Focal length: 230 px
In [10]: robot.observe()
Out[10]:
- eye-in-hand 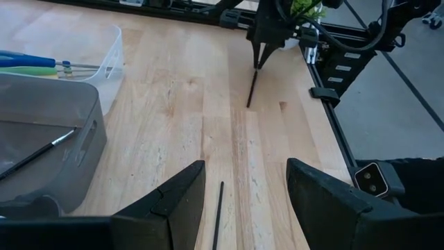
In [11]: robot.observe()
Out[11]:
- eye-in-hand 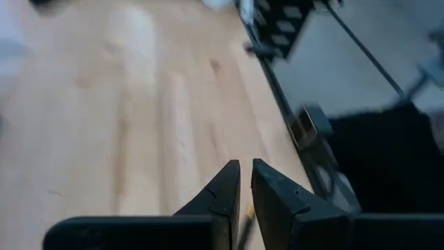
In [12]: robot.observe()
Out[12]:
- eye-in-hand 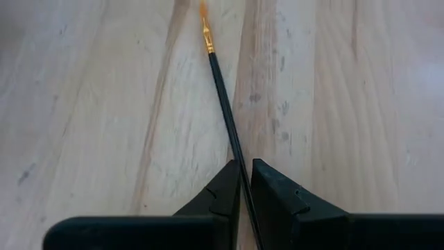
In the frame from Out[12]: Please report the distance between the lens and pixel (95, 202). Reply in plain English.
Estimated at 116 millimetres.

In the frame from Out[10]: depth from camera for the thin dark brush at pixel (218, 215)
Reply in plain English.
Looks like 273 millimetres.

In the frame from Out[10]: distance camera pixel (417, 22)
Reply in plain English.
Its depth is about 3265 millimetres.

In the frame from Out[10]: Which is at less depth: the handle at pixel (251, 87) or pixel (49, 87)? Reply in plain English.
Pixel (49, 87) is nearer.

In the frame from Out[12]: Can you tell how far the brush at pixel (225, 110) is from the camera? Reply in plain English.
126 millimetres.

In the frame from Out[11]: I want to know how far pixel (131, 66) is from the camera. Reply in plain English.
352 millimetres from the camera.

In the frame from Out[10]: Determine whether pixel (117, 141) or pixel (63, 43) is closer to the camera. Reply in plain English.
It looks like pixel (117, 141) is nearer.

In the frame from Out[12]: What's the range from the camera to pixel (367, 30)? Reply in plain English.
It's about 140 millimetres away.

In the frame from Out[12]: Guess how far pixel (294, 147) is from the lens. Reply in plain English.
The camera is 123 millimetres from pixel (294, 147).

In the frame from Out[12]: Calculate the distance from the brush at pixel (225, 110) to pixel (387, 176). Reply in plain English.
It comes to 94 millimetres.

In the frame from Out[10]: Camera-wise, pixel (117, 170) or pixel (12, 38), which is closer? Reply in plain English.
That would be pixel (117, 170).

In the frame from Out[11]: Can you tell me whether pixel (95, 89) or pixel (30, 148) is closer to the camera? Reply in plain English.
That's pixel (30, 148).

